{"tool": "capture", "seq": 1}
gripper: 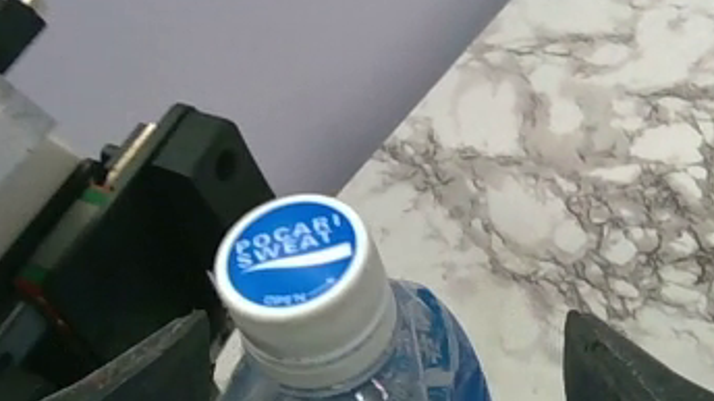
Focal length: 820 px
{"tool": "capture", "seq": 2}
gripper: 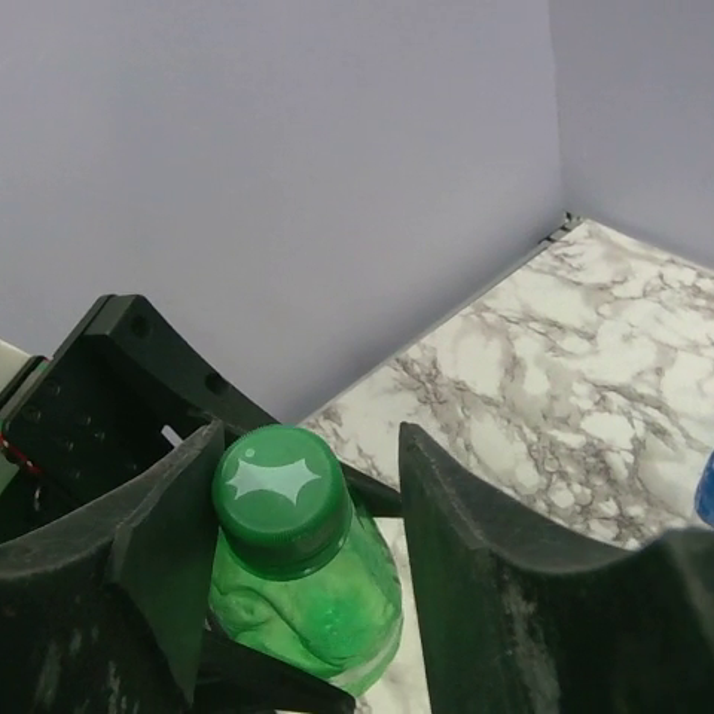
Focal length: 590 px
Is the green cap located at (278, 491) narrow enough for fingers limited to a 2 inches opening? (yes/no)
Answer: Yes.
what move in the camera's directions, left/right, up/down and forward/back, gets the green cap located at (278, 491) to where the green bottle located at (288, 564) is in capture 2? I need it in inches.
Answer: Right: 0.1 inches; down: 0.6 inches; forward: 0.1 inches.
